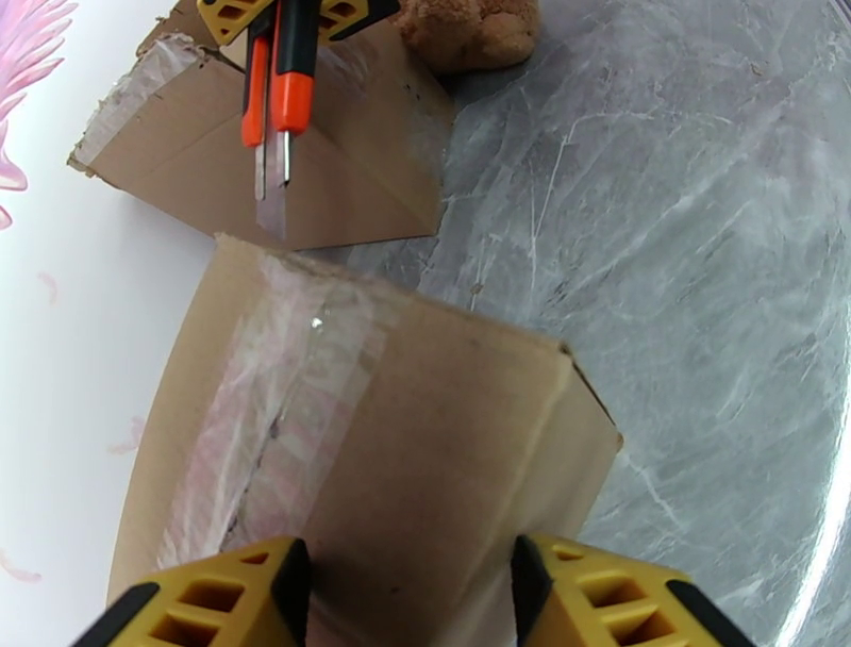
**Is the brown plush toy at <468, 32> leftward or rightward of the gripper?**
Right

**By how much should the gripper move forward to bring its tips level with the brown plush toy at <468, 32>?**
27.2 cm

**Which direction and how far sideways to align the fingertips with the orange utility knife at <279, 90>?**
4.7 cm left

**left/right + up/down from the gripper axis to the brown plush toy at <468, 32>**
3.7 cm right / 15.4 cm up

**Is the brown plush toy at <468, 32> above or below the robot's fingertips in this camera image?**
Above

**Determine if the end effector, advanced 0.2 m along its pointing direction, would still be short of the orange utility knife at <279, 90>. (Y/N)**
N

